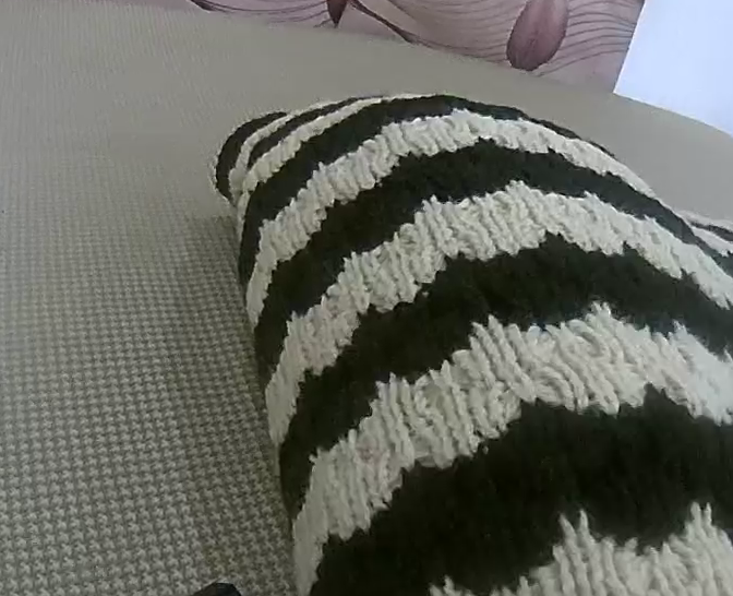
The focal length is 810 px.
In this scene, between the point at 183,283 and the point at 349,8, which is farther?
the point at 349,8

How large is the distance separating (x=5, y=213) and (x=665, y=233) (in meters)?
0.198

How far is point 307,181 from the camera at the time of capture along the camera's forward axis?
0.553ft

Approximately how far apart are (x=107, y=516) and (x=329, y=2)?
1.510 ft

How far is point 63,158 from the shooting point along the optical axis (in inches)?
11.04

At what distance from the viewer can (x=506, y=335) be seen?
11.7cm

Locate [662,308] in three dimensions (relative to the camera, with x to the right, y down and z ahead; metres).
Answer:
(0.047, 0.001, 0.123)

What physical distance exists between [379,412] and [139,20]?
412 mm

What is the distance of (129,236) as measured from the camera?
9.73 inches

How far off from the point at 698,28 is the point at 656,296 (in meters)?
0.622

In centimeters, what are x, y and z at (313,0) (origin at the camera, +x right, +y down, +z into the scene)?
(-4.3, -20.5, 53.5)

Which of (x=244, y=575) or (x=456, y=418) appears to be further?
(x=244, y=575)

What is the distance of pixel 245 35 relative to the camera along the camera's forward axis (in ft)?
1.568

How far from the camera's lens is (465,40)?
0.576m

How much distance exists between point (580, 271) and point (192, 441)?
0.315 ft

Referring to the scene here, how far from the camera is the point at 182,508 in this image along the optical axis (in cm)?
15.9

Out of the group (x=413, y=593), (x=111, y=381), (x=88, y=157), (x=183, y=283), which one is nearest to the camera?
(x=413, y=593)

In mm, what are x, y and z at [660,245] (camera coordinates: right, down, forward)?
(53, -10, 140)

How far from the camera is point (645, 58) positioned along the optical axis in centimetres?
64.9

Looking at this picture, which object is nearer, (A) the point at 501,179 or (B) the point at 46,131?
(A) the point at 501,179

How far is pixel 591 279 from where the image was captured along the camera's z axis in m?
0.125

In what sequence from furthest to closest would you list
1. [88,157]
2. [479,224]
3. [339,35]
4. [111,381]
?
[339,35]
[88,157]
[111,381]
[479,224]

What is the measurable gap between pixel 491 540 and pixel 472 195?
0.069m
